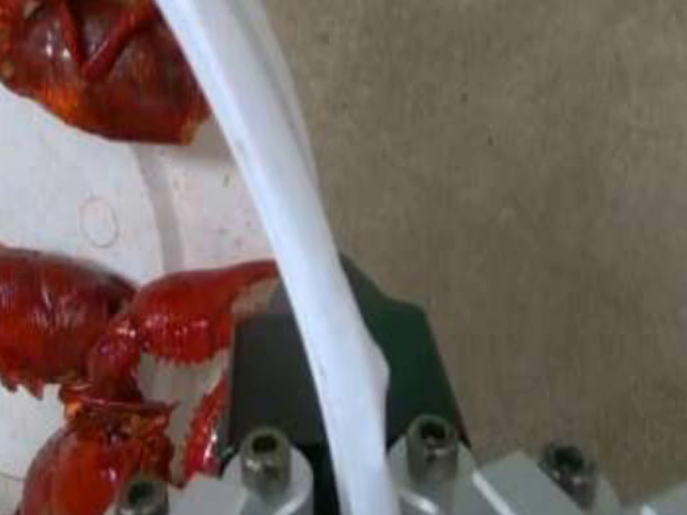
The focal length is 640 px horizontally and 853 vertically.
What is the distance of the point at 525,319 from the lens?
76.0 centimetres

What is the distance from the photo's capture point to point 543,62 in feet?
2.324

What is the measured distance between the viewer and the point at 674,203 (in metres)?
0.688

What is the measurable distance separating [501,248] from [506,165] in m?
0.071

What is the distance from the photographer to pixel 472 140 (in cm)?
74.5

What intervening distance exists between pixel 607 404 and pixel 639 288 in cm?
10.3

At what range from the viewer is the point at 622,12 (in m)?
0.676

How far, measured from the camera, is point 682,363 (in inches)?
27.88

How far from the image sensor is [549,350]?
756 mm

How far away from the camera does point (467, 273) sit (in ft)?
2.535

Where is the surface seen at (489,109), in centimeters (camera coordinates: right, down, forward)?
(16.0, -12.4, 73.3)

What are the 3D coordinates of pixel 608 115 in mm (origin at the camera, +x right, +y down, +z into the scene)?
(272, -110, 696)

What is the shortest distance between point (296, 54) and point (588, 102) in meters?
0.326

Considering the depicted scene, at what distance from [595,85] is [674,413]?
271mm

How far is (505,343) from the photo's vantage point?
77.1 cm

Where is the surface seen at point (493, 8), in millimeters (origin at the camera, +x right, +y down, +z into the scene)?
(160, -203, 714)
